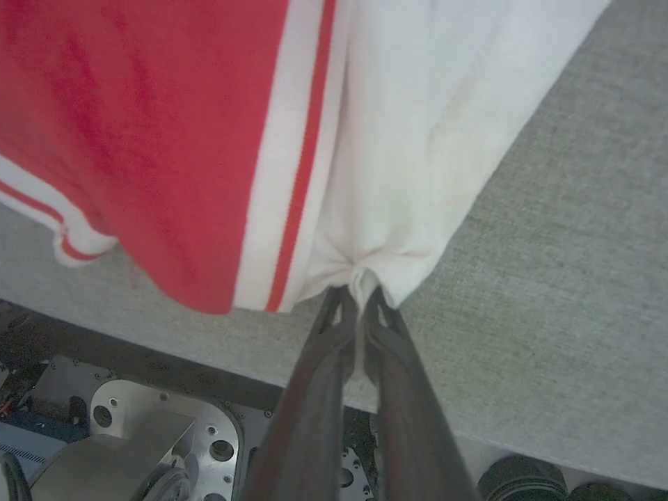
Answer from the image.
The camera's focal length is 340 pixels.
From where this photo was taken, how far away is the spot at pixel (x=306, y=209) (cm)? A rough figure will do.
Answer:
It's 9 cm away.
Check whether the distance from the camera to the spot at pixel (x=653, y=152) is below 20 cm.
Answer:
Yes
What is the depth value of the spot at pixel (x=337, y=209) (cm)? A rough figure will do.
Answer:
Its depth is about 9 cm.
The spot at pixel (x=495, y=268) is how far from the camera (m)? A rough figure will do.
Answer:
Estimated at 0.09 m.
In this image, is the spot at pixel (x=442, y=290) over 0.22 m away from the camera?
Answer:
No
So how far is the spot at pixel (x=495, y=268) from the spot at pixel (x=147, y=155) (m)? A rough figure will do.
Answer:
The distance is about 0.10 m.
